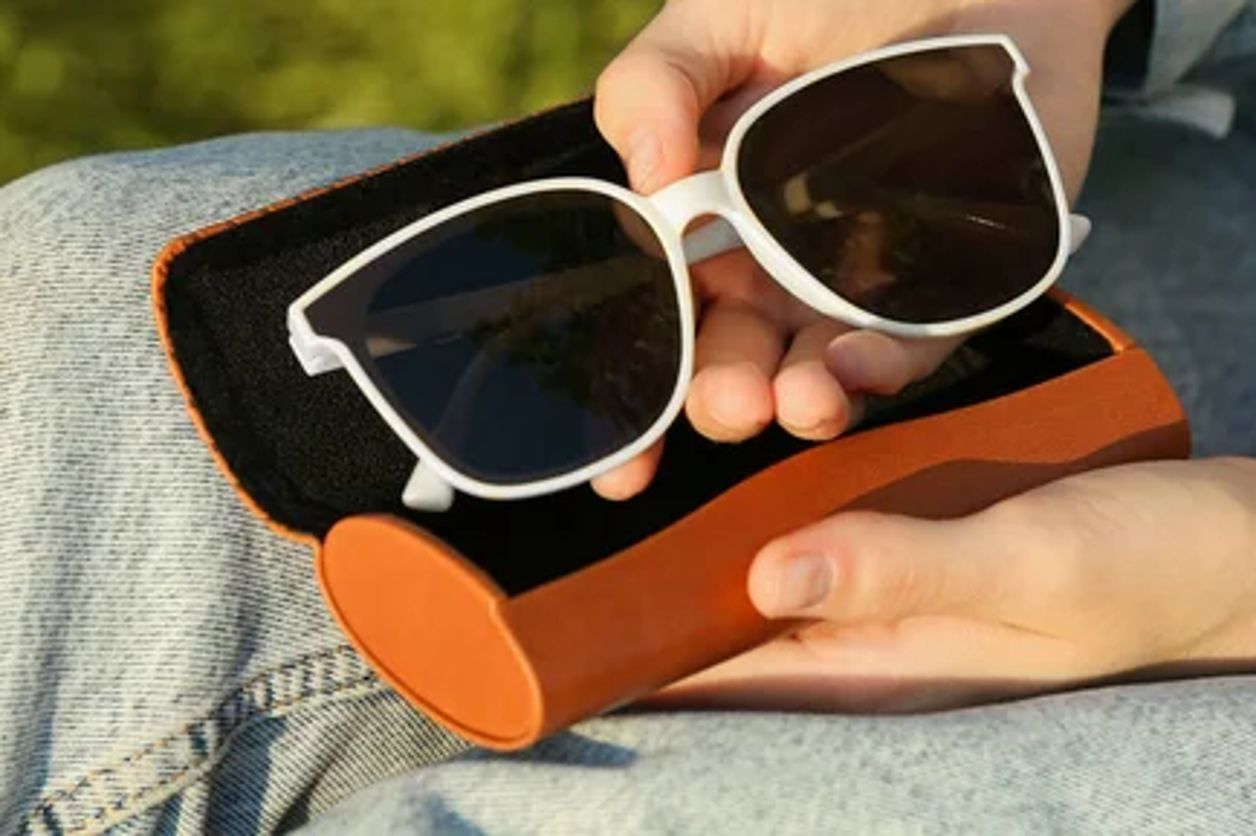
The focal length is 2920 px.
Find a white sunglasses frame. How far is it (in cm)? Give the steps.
Pixel: (681, 256)
Endpoints: (311, 371), (1046, 140)
Size in pixels = √((1046 - 311)² + (371 - 140)²) = 770 px
Physical size ≈ 14.4 cm
Distance from the camera = focal length · physical size / size in pixels = 2920 · 14.4 / 770 = 54.6 cm
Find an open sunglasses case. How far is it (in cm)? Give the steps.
Pixel: (583, 553)
Endpoints: (201, 432), (1182, 449)
Size in pixels = √((1182 - 201)² + (449 - 432)²) = 981 px
Physical size ≈ 17.3 cm
Distance from the camera = focal length · physical size / size in pixels = 2920 · 17.3 / 981 = 51.5 cm
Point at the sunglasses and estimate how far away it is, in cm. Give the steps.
Pixel: (614, 296)
Endpoints: (308, 371), (1043, 140)
Size in pixels = √((1043 - 308)² + (371 - 140)²) = 770 px
Physical size ≈ 14.2 cm
Distance from the camera = focal length · physical size / size in pixels = 2920 · 14.2 / 770 = 53.8 cm
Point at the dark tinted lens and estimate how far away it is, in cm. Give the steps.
Pixel: (528, 337)
Endpoints: (371, 374), (678, 302)
Size in pixels = √((678 - 371)² + (374 - 302)²) = 315 px
Physical size ≈ 5.6 cm
Distance from the camera = focal length · physical size / size in pixels = 2920 · 5.6 / 315 = 51.9 cm
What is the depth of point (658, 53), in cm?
56.3
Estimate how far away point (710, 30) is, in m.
0.58
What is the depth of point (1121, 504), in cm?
52.8
